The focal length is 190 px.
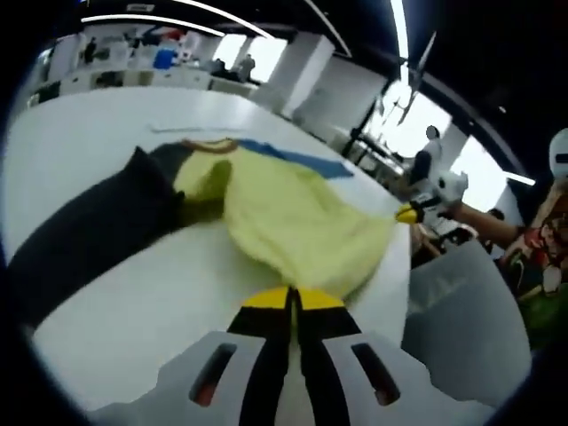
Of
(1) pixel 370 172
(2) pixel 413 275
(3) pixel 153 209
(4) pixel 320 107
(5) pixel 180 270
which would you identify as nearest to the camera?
(5) pixel 180 270

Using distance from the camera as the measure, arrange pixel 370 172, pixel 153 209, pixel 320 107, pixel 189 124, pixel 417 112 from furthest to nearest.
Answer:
pixel 320 107 > pixel 417 112 > pixel 370 172 > pixel 189 124 > pixel 153 209

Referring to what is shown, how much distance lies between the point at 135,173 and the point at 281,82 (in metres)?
4.471

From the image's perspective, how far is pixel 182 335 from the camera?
0.104 metres

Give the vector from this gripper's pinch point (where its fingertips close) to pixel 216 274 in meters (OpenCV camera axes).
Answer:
(-0.070, 0.013, 0.039)

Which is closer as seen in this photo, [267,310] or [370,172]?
[267,310]

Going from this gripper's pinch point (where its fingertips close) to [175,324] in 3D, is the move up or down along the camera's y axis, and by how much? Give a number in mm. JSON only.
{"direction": "down", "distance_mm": 42}

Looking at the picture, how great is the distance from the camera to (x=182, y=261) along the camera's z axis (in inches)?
6.12

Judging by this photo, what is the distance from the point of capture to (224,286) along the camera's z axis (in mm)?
159

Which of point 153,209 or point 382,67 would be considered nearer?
point 153,209

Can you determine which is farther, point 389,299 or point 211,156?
point 211,156

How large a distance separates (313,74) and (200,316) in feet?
15.641

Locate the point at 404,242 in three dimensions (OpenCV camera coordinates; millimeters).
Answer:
(298, 89, 428)

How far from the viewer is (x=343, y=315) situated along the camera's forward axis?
0.253 ft

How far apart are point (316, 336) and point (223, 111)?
2.449 ft

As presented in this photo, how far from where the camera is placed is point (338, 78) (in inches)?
151.17

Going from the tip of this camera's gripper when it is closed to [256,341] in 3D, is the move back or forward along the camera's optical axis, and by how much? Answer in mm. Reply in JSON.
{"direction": "back", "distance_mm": 65}

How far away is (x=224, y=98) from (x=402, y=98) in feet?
5.730

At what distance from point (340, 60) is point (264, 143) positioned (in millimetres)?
5021

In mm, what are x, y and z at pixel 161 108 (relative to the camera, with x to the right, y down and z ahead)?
(-409, -314, 423)

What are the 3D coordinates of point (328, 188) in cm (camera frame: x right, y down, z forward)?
(8.2, -4.5, 40.8)

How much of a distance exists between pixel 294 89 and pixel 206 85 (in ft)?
7.559

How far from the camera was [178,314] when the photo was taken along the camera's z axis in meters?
0.116

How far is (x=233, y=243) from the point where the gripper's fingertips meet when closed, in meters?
0.101

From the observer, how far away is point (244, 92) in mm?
2351

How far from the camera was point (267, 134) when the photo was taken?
0.595 m

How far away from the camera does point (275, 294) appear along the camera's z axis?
10.2 centimetres
